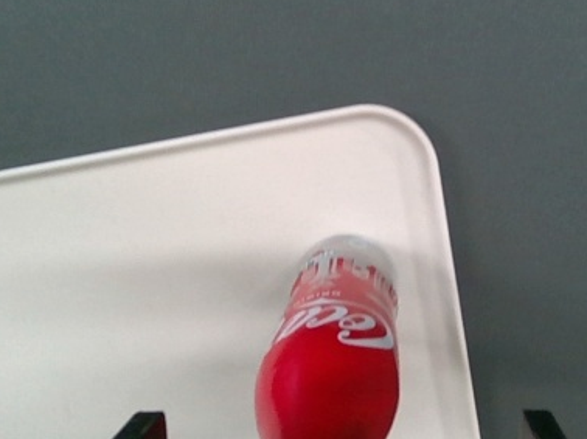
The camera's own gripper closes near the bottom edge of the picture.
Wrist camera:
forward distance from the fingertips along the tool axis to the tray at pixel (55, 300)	16 cm.
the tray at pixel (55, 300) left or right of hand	Left.
